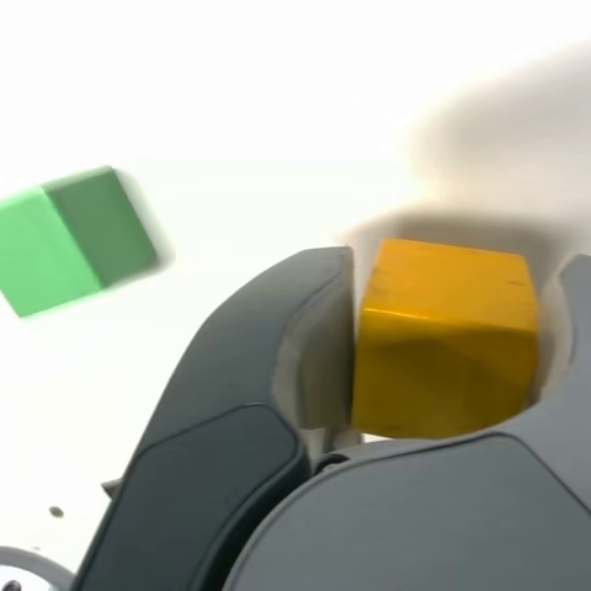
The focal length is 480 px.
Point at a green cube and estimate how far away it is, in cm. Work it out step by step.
Position in the image: (70, 237)
Edges: (34, 188), (82, 296)
Span in the image = sqrt((82 - 34)**2 + (296 - 188)**2) = 118 px
Actual span ~ 3.8 cm
Distance from the camera = focal length * actual span / span in the image = 480 * 3.8 / 118 = 15.5 cm
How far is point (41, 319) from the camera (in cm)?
22.4
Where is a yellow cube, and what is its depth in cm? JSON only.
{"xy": [447, 323], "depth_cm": 10.8}
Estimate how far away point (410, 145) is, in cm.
17.4
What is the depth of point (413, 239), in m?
0.19
